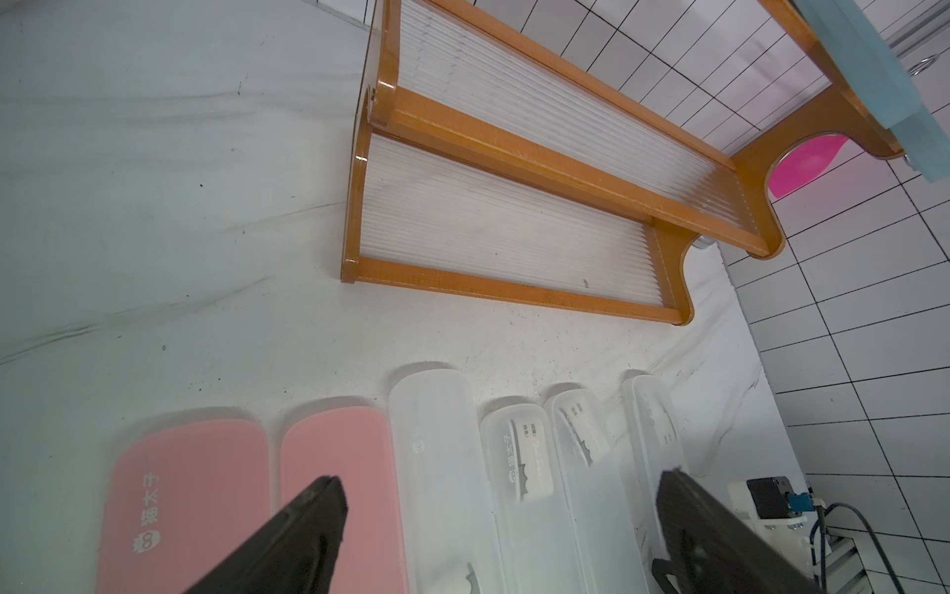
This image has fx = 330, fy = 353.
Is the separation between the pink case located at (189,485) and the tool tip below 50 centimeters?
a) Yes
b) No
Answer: a
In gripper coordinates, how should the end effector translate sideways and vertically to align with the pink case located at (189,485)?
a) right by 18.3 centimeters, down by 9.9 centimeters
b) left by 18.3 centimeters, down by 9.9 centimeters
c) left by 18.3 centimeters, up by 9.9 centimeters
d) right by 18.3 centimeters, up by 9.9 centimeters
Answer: b
